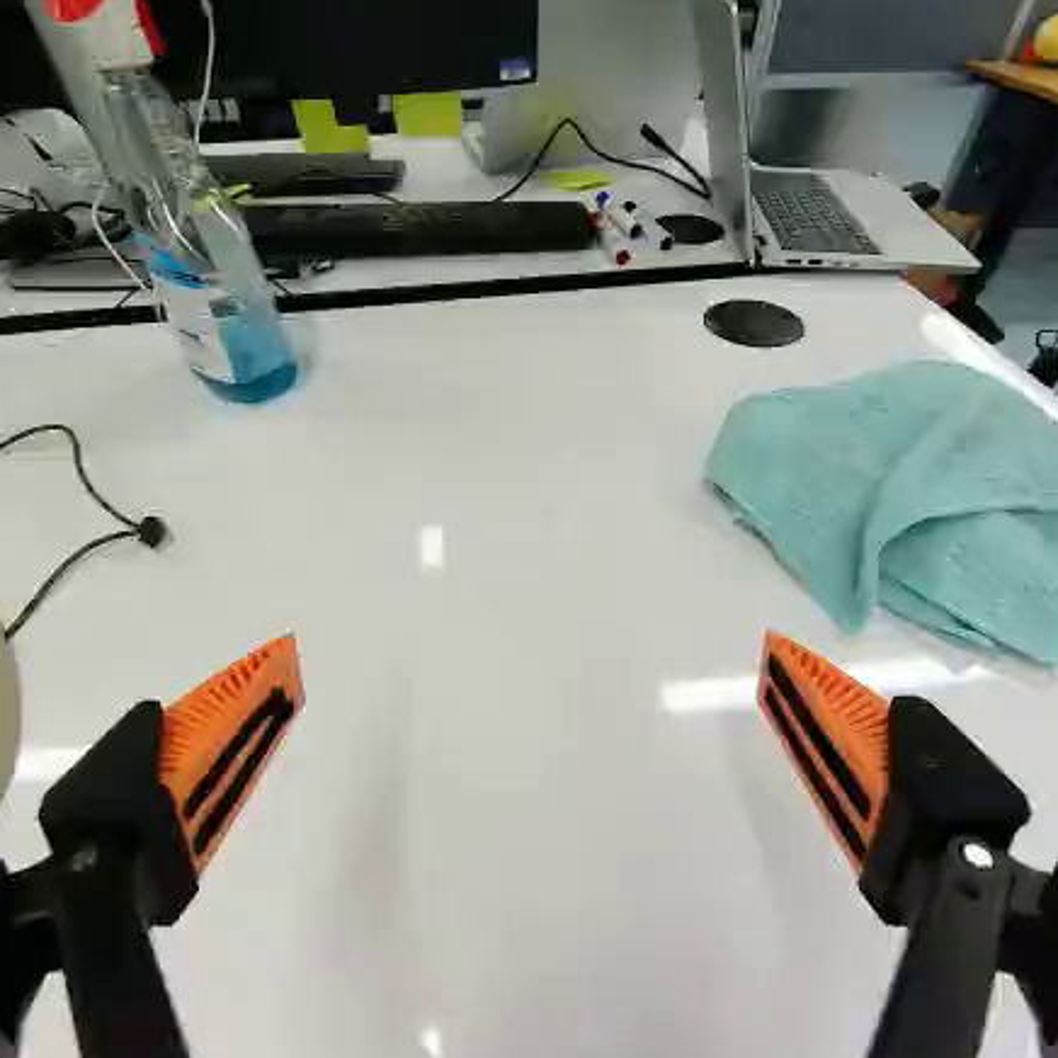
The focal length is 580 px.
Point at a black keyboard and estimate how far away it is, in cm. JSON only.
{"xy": [423, 231], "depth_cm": 63.4}
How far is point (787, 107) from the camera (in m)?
2.008
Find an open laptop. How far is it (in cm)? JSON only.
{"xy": [814, 212], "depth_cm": 68.8}
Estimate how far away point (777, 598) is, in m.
0.319
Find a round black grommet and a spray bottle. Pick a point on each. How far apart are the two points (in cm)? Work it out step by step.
Round black grommet: pixel (758, 323), depth ~ 53.8 cm
Spray bottle: pixel (222, 299), depth ~ 40.1 cm
Offset in the image plane ~ 42.8 cm
Depth offset = 53.8 - 40.1 = 13.7 cm
Distance = sqrt(offset in the image plane**2 + depth offset**2) = sqrt(42.8**2 + 13.7**2) = 44.9 cm
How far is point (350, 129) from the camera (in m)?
0.634
